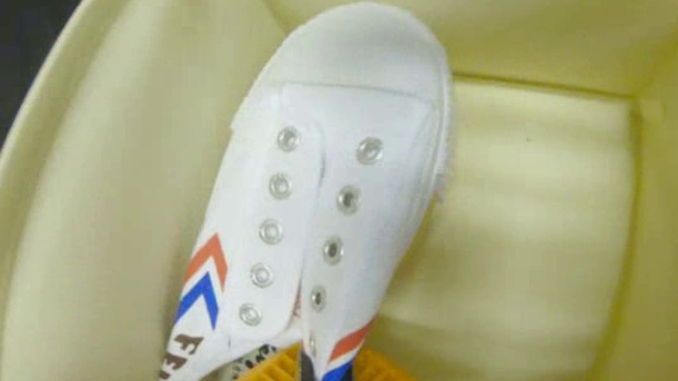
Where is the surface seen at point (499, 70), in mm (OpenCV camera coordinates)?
(81, -68, 185)

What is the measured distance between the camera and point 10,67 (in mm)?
381

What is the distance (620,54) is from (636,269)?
0.117 meters

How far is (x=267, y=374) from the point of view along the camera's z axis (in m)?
0.117

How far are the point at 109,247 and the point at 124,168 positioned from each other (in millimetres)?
28

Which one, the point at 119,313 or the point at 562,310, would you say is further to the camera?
the point at 562,310

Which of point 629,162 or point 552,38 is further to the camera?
point 629,162

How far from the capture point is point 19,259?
0.250ft

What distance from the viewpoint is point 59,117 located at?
0.083 meters

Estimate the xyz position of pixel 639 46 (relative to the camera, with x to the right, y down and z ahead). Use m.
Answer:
(0.133, -0.070, 0.131)

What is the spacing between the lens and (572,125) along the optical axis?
19.3 centimetres

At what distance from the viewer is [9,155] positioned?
0.068 m

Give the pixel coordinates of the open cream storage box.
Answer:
[121, 120]

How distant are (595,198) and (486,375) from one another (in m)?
0.116

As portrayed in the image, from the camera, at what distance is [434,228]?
7.80 inches

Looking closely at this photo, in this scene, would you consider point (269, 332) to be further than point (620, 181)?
No

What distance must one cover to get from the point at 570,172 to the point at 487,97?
65mm

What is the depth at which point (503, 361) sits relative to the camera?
16.7cm
